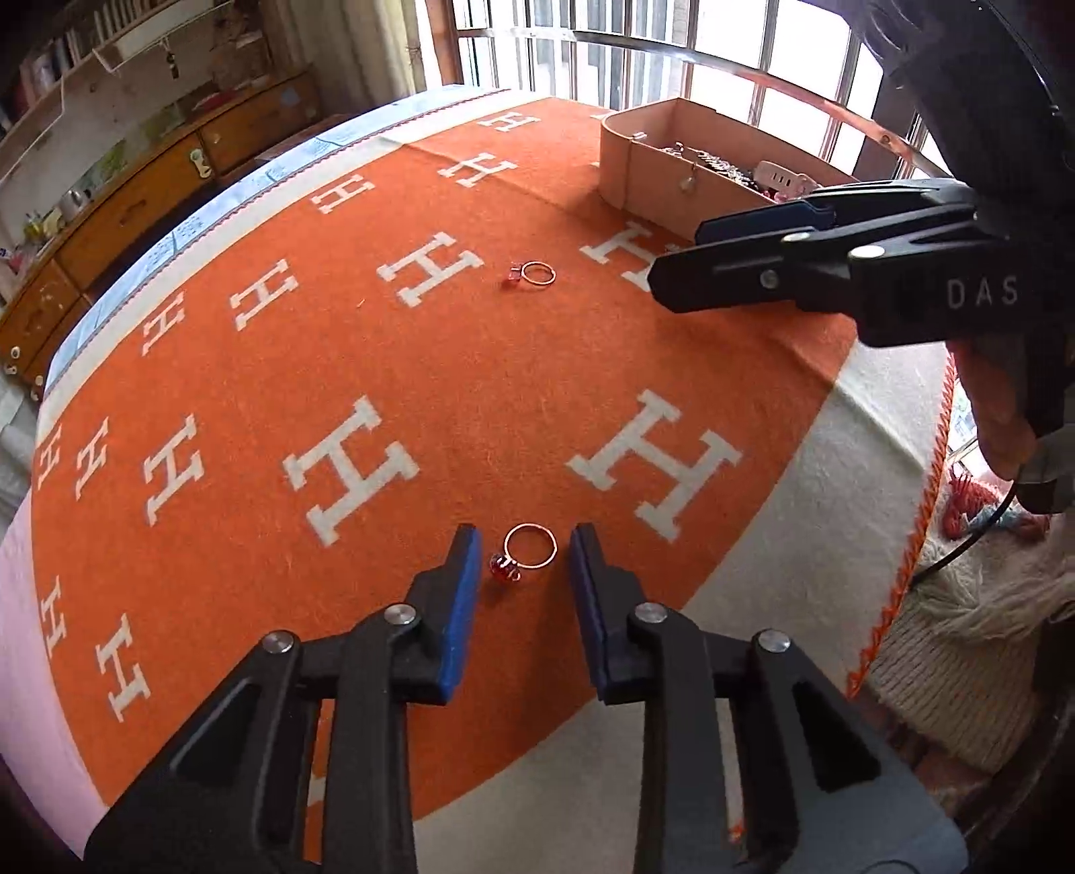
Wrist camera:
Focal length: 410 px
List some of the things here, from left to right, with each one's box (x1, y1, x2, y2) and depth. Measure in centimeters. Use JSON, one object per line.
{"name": "orange blanket", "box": [32, 95, 947, 817], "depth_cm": 18.2}
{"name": "wooden drawer cabinet", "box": [201, 74, 320, 173], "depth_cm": 67.2}
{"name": "ring with red gemstone", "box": [489, 522, 558, 582], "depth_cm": 12.1}
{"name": "tan jewelry box", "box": [599, 98, 857, 239], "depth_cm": 18.9}

